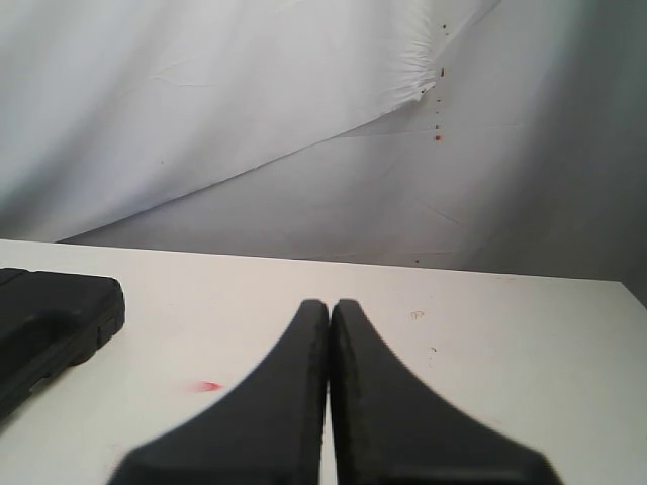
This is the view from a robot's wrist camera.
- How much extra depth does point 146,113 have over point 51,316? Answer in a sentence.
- Along the depth axis, point 146,113 lies beyond point 51,316 by 17.5 inches.
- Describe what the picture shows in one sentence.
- A dark gripper points over a mostly bare white table with a few small marks, with a black, rounded-edged object at the left and white and grey sheeting behind.
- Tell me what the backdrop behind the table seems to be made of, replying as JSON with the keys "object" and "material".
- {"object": "backdrop", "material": "thin plastic or fabric sheeting"}
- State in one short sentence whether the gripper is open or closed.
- The gripper is closed, or very nearly so.
